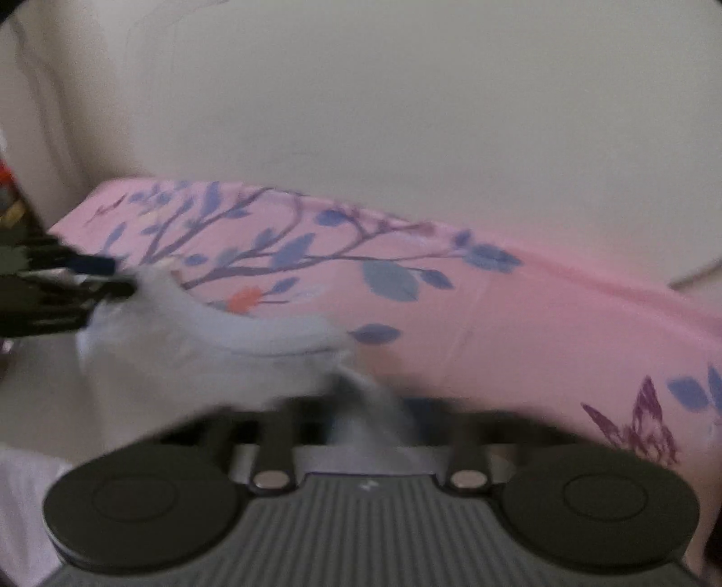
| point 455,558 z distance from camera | 4 cm |
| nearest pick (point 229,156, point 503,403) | point 503,403 |
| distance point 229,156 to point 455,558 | 34 cm |
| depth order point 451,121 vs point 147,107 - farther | point 147,107 |
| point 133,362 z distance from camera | 16 cm |
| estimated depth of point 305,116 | 22 cm |
